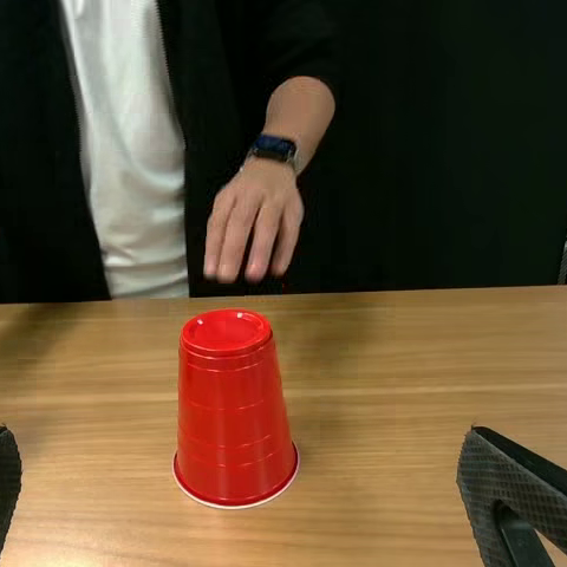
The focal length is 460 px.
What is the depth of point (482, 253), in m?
0.911
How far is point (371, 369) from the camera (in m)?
0.461
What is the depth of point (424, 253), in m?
0.903
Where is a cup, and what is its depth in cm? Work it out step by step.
Pixel: (238, 460)
Edge pixels: (236, 310), (236, 507)
Size in the image = 507 − 310 = 197 px
Real size ≈ 13.5 cm
Depth = focal length × real size / size in the image = 460 × 13.5 / 197 = 31.5 cm
